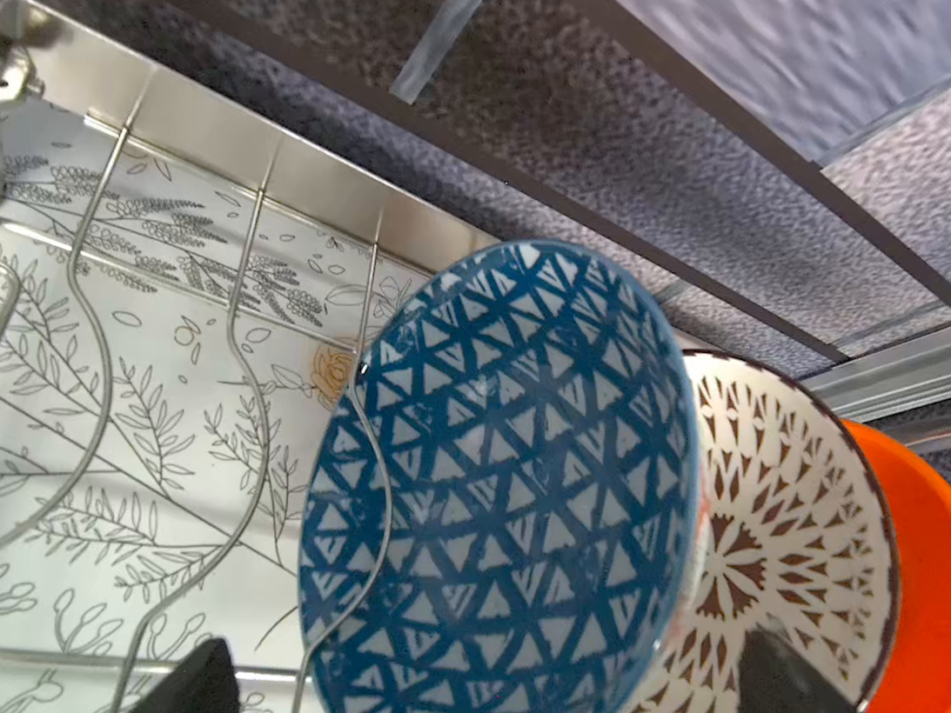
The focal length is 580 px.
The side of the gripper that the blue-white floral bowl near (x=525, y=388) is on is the right.
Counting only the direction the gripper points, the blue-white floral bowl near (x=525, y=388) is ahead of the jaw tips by 91 millimeters.
